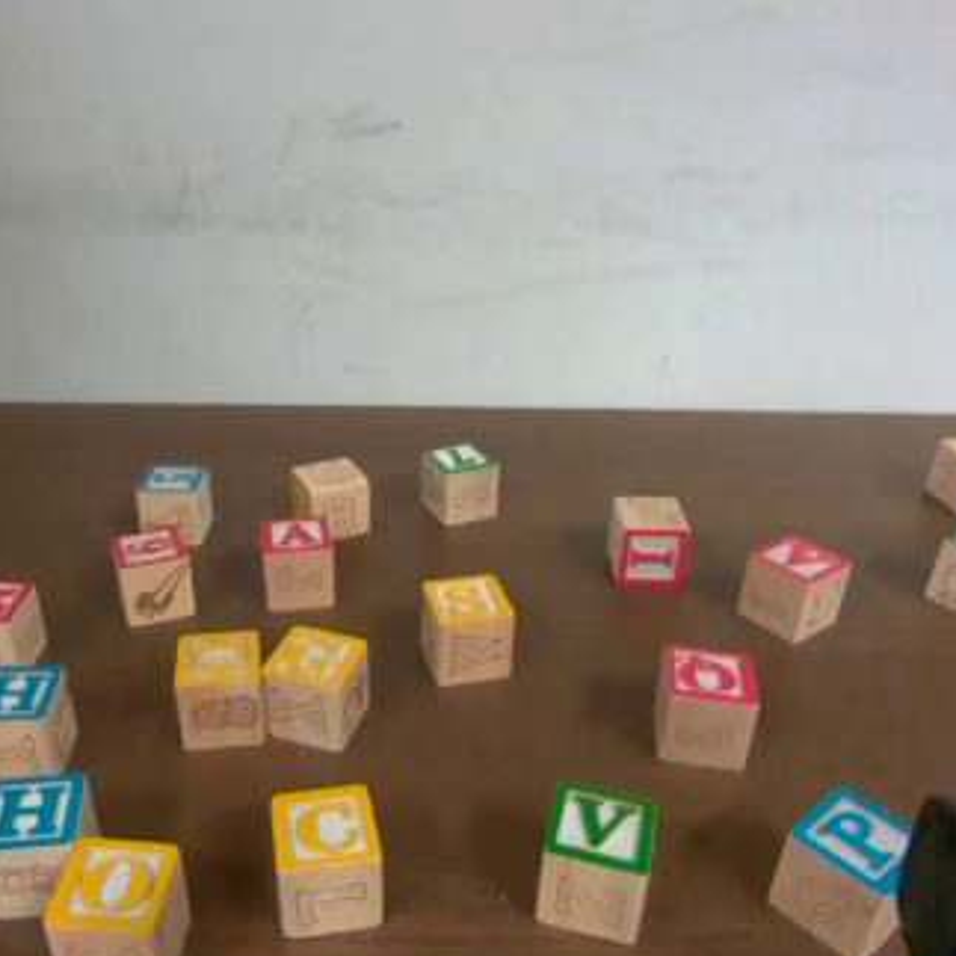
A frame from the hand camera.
The actual length of the W-sided cube at <599, 833> is close to 1.6 inches.
The span of the W-sided cube at <599, 833> from edge to edge is 1.1 inches.
